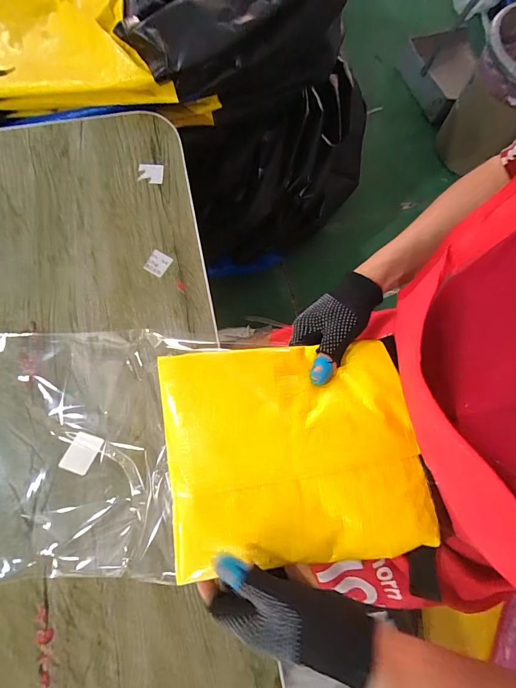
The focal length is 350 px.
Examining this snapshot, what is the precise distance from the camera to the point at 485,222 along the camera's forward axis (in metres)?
0.229

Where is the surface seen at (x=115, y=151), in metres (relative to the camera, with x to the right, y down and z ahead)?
(-0.194, -0.262, 0.480)

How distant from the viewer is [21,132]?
48.8 centimetres

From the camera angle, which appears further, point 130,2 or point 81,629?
point 130,2

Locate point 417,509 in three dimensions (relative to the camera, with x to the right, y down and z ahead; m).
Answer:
(0.137, 0.143, 0.304)

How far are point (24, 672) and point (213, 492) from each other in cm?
25.7

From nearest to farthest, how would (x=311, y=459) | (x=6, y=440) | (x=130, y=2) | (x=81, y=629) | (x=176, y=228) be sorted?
(x=311, y=459) < (x=81, y=629) < (x=6, y=440) < (x=176, y=228) < (x=130, y=2)

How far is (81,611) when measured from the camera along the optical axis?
1.145 ft

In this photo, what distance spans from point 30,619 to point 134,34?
0.706 m

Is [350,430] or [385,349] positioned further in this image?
[385,349]

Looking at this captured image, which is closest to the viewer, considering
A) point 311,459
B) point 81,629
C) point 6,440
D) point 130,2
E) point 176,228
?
point 311,459

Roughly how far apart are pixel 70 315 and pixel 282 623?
0.378m

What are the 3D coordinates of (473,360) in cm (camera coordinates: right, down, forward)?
(13.5, 1.1, 22.1)

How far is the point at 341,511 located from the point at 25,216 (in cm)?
51.0

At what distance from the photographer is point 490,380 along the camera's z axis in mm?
206

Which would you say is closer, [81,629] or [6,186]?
[81,629]

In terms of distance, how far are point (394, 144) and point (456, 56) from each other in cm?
42.6

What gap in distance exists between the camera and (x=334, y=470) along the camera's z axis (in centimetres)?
30.5

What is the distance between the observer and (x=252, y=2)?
465 millimetres

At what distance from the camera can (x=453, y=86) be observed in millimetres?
1290

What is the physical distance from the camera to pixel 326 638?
0.259m

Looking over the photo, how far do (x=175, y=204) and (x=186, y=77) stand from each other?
181 millimetres

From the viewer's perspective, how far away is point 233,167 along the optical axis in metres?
0.676
